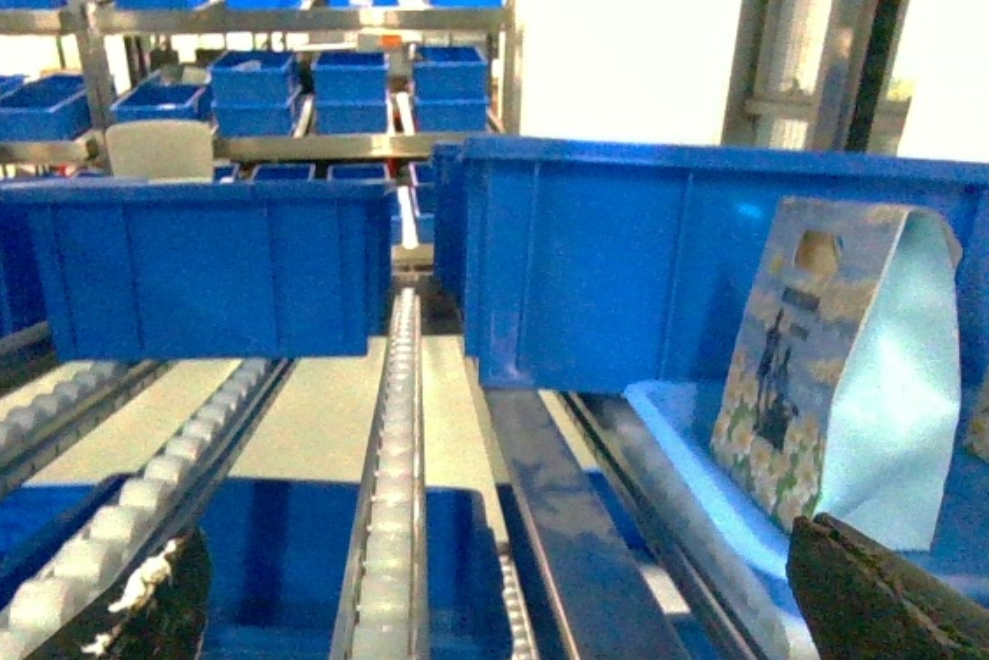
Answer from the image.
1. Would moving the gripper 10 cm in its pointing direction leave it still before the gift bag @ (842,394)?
yes
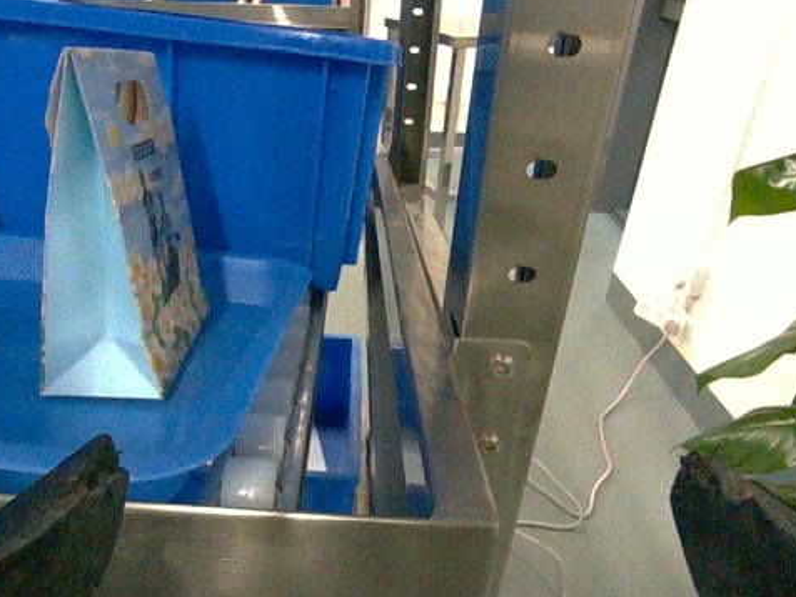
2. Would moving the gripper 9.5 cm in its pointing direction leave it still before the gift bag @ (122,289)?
yes
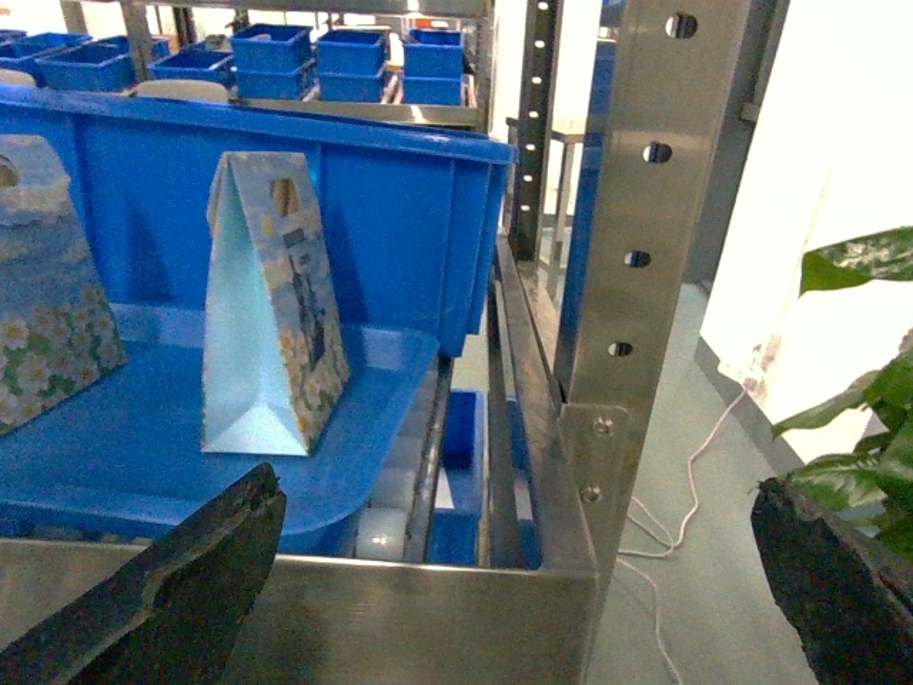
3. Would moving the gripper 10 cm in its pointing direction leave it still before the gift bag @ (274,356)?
yes
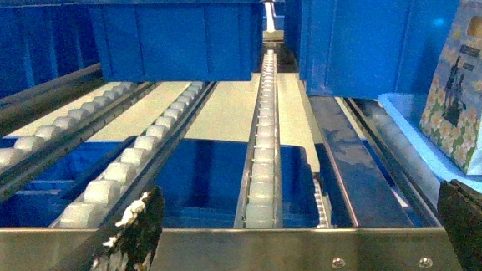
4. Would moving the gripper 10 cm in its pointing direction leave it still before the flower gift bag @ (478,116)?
yes
